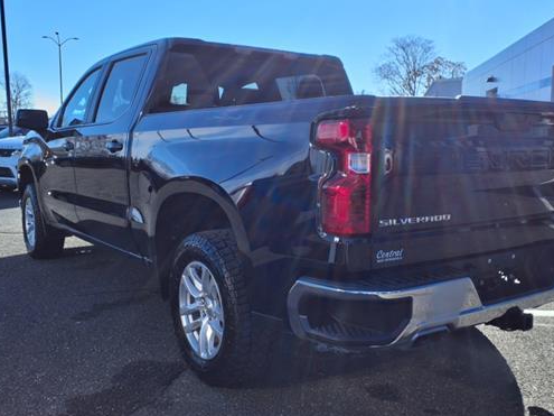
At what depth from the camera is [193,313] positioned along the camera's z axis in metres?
3.17

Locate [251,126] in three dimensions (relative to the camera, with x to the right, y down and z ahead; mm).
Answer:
(-127, -408, 2676)

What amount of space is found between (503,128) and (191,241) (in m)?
1.75

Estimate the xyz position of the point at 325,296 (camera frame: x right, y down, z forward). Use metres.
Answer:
(0.20, 0.36, 2.18)

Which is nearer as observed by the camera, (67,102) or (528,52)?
(67,102)

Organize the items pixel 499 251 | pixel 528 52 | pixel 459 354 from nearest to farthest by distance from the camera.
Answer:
1. pixel 499 251
2. pixel 459 354
3. pixel 528 52

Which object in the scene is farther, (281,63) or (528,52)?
(528,52)

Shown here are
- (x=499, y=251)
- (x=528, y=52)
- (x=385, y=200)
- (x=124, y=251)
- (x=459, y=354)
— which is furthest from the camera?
(x=528, y=52)

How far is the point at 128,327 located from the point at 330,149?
8.17ft

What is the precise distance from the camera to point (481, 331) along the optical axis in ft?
12.3

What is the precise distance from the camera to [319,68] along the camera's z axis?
505 cm

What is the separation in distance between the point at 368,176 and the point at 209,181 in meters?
0.99

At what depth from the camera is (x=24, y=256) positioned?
21.0 feet

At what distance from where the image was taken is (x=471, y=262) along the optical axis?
2.52 m

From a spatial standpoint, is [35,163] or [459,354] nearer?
[459,354]

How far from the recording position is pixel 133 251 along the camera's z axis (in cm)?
403

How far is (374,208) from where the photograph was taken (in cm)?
221

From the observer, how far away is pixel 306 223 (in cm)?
230

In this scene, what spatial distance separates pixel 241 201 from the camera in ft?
8.66

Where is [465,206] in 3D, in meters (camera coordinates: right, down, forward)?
(0.89, -0.01, 2.50)

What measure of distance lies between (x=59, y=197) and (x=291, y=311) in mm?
3585

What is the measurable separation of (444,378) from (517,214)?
1.05 metres

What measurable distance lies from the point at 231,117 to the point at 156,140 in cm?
77
